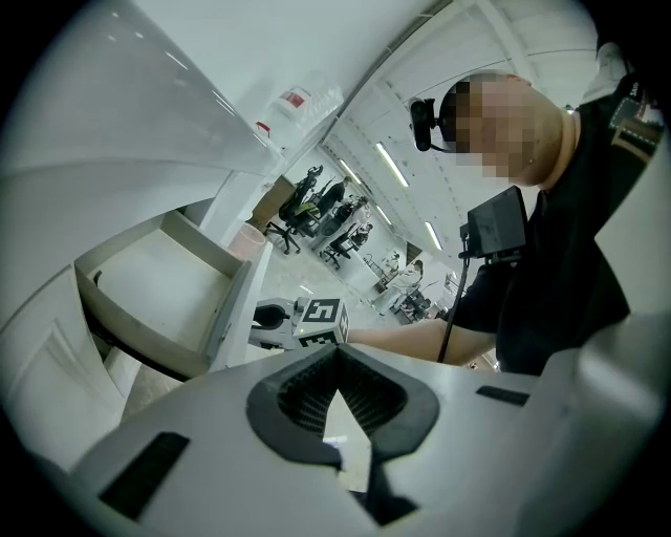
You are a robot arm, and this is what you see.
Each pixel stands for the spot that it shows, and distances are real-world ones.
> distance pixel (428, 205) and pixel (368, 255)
Best guess: 2.46m.
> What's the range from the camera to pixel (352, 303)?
It's about 2.90m away.
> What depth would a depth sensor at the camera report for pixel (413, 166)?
Roughly 3.03m from the viewpoint.
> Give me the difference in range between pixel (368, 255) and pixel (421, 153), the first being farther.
The gap is 2.90m.
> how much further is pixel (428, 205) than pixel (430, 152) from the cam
Roughly 1.59m.
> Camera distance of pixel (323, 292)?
Around 2.28m.
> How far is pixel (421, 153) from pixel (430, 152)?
That's roughly 0.23m.
